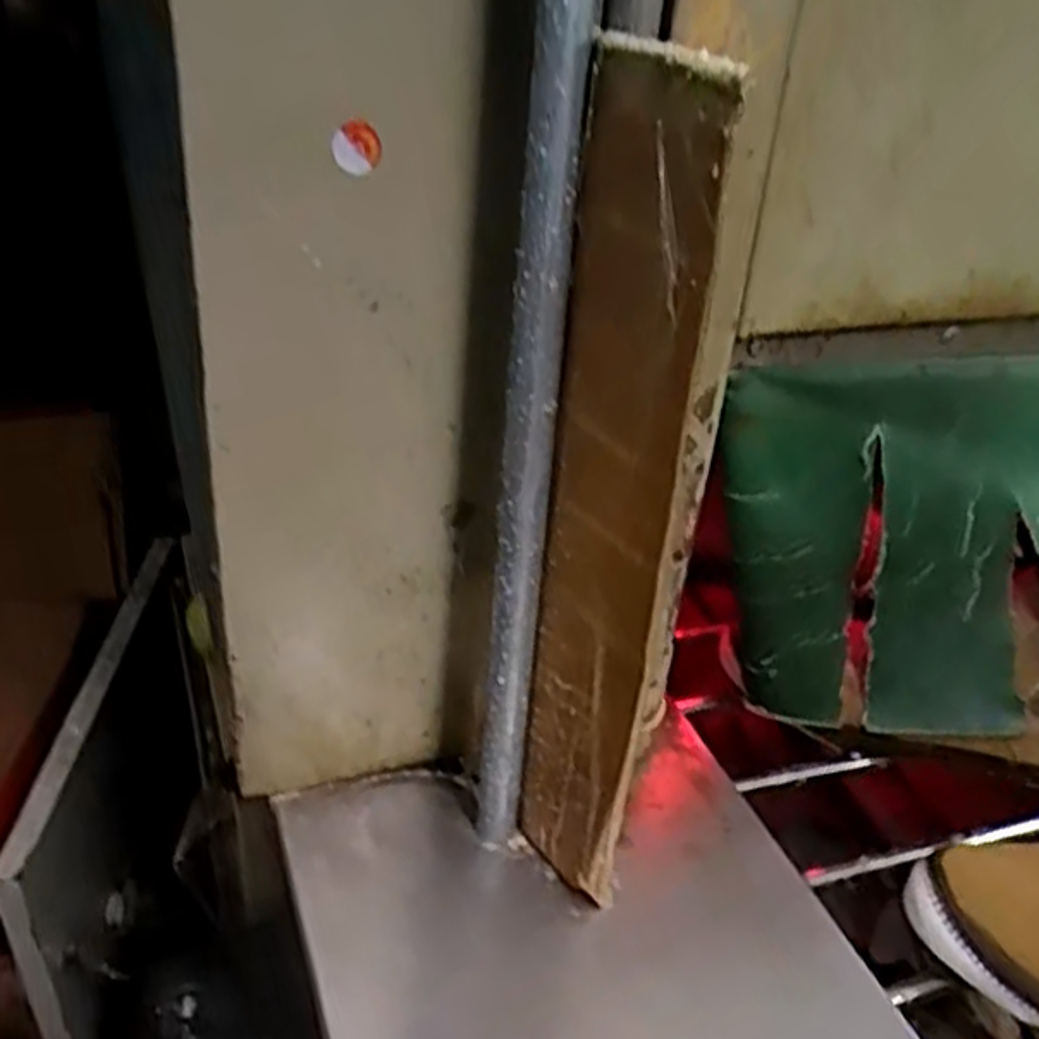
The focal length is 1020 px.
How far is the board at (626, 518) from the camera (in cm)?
39.8
